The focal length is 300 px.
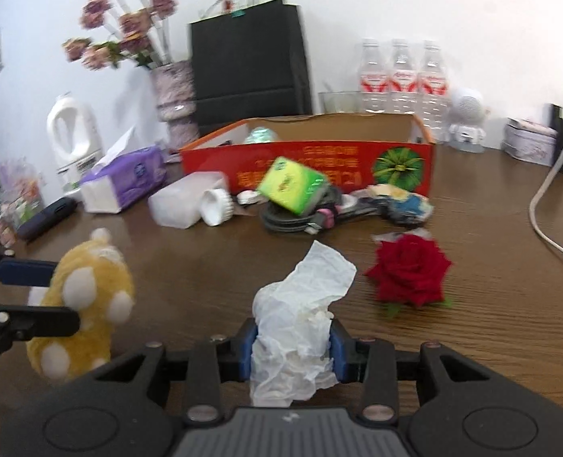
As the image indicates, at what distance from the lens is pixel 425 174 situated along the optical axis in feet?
0.983

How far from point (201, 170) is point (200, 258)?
0.157 m

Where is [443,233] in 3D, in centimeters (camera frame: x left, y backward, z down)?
(-15.5, -25.7, 0.3)

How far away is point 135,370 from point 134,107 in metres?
0.991

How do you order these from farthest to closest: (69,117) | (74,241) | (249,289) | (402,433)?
(69,117), (74,241), (249,289), (402,433)

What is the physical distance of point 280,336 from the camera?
11.6 cm

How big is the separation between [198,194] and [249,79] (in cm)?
36.0

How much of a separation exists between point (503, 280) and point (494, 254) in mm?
36

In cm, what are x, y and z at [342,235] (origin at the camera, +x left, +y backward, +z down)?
(-5.7, -27.5, 0.7)

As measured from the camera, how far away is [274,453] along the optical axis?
0.042 metres

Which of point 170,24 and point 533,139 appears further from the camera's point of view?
point 170,24

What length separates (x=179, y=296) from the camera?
22.8cm

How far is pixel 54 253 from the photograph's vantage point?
345mm

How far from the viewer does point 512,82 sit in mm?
437

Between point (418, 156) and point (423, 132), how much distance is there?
8.6 centimetres

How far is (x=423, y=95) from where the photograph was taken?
0.504m

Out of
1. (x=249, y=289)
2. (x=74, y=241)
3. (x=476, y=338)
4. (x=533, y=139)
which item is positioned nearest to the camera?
(x=476, y=338)

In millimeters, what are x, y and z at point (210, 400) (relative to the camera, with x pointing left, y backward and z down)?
(16, -58, 38)

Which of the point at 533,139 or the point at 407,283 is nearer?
the point at 407,283

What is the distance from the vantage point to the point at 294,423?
0.050 m

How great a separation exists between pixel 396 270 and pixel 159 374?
15.6cm

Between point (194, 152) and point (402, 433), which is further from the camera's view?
point (194, 152)

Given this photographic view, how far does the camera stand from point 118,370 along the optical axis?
2.76 inches
